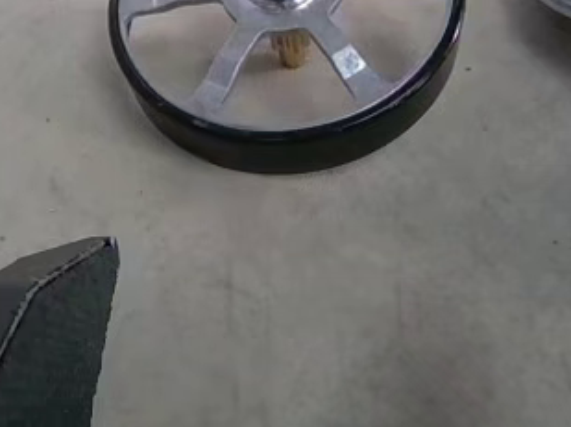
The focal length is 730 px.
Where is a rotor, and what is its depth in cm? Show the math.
Location: (285, 17)
Edges: (108, 20), (461, 20)
Size in pixels = 461 - 108 = 353 px
True size ≈ 7.4 cm
Depth = focal length · true size / size in pixels = 730 · 7.4 / 353 = 15.3 cm
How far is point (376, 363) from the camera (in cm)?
13.1
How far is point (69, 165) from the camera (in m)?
0.157
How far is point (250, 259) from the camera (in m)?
0.144
